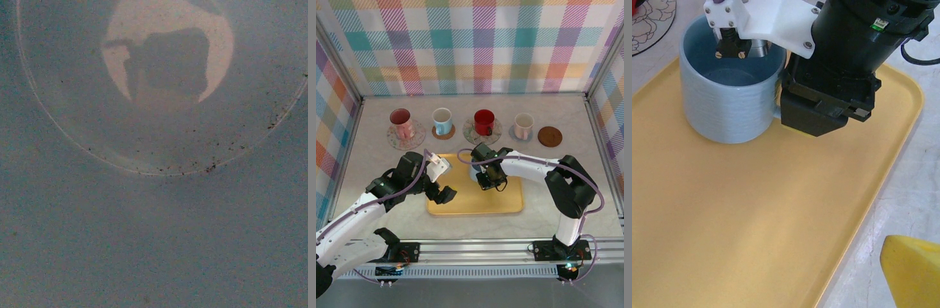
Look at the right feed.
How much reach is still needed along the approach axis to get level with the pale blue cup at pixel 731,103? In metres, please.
0.131
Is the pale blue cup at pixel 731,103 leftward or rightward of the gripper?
left
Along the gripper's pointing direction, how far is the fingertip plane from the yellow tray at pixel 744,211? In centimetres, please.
12.9
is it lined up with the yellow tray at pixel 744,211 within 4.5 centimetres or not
no
